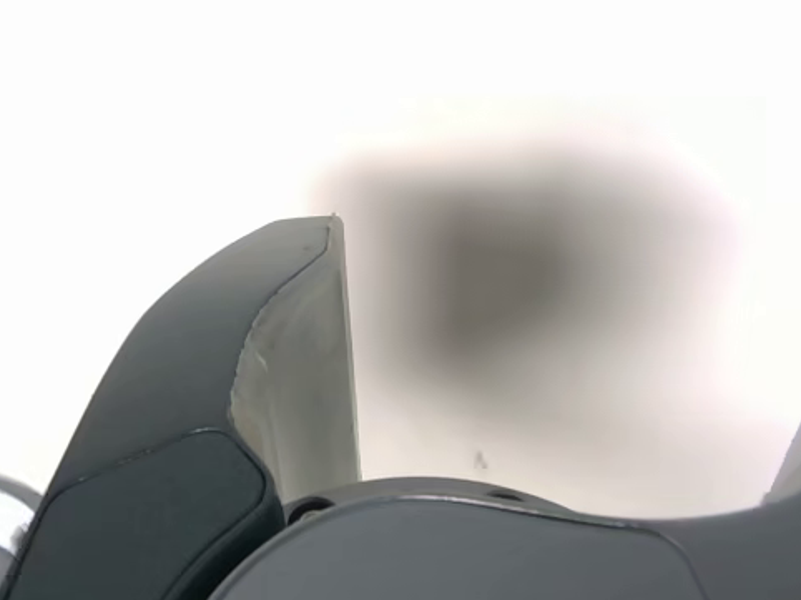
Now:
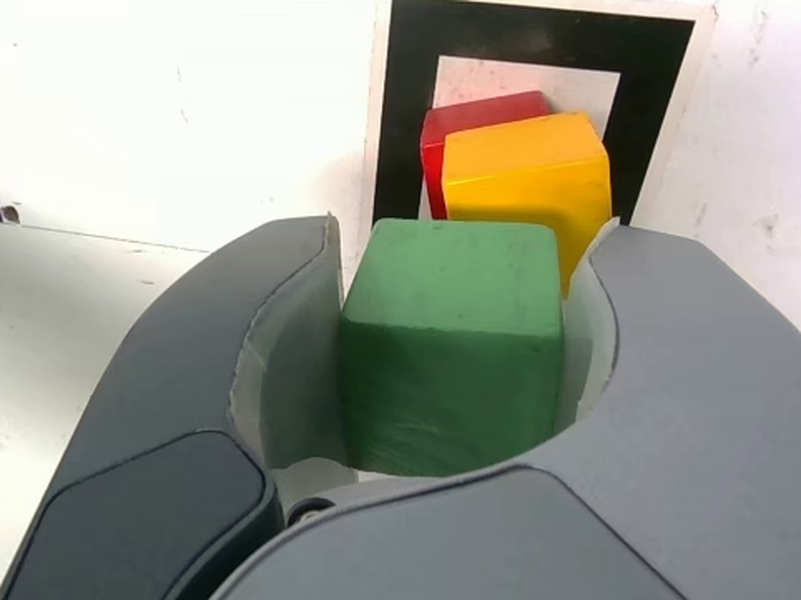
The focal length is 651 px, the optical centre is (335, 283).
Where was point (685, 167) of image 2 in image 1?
out of view
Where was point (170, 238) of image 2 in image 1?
out of view
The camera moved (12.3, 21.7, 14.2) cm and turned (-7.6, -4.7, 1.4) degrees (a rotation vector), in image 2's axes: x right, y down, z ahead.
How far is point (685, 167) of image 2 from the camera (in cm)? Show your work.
Same point in image 1: out of view, so can't triangulate
Depth ≈ 22.9 cm
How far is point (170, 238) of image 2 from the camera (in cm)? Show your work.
Same point in image 1: out of view, so can't triangulate
Depth ≈ 28.3 cm
